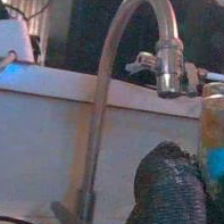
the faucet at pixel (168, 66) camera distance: 16 inches
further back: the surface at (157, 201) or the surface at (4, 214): The surface at (4, 214)
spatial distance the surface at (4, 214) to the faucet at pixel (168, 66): 12 inches
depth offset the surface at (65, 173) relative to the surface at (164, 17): 7 inches
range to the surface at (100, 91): 22 inches
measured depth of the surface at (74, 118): 24 inches
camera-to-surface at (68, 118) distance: 24 inches
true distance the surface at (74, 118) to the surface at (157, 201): 21 inches
